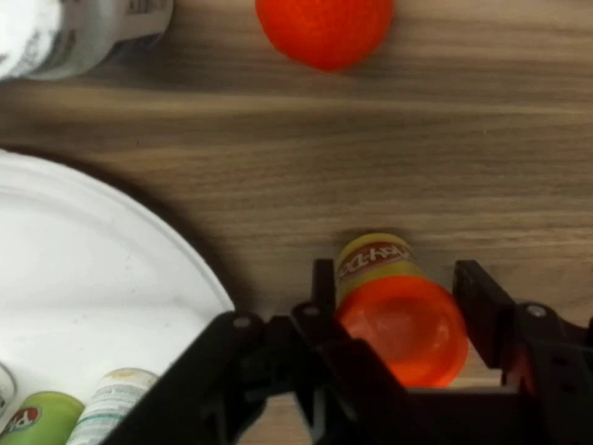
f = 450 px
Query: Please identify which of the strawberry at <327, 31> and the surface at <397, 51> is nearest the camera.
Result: strawberry at <327, 31>
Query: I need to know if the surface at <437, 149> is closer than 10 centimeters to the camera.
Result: nope
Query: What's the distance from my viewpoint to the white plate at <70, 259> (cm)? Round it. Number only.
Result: 22
